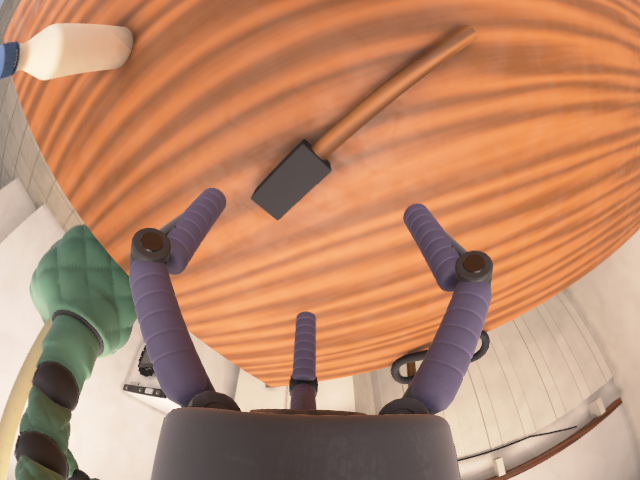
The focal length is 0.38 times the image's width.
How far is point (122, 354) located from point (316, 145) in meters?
2.673

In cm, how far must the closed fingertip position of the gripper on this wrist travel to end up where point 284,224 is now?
20.4

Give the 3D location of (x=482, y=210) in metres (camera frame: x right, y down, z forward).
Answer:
(0.250, -0.045, 0.311)

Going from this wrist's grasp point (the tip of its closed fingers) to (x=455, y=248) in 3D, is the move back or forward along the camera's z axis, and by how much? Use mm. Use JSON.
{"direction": "back", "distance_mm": 49}

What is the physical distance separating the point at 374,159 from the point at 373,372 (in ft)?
7.390

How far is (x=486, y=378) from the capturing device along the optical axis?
1.448 metres

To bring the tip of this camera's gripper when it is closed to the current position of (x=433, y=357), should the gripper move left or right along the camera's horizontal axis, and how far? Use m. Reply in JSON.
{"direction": "right", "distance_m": 0.035}

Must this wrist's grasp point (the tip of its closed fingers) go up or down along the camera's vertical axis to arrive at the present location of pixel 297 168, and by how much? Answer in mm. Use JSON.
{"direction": "up", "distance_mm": 83}

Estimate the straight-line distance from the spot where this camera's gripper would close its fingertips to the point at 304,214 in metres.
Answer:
0.193

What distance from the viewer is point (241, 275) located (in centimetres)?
38.4

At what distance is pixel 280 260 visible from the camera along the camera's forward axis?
0.364 m

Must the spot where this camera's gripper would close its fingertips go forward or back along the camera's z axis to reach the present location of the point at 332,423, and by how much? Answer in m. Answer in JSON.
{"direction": "back", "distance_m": 0.100}

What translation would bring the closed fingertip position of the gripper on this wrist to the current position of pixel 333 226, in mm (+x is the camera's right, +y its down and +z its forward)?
(23, -25, 199)

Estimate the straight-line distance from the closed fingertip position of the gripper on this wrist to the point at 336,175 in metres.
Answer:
0.179

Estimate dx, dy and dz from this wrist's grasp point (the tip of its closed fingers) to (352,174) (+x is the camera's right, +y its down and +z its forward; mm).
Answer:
(44, -86, 155)

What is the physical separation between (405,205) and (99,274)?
715 mm

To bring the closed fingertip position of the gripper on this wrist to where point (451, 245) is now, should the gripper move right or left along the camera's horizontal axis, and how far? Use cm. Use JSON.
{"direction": "right", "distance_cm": 5.4}

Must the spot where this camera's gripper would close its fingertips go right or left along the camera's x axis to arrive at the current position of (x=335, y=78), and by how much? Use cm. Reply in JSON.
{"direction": "right", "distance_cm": 2.1}

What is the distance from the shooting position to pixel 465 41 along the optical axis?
16.3 centimetres

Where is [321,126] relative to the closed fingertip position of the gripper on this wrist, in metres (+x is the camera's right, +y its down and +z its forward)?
(0.006, -0.134, 0.121)
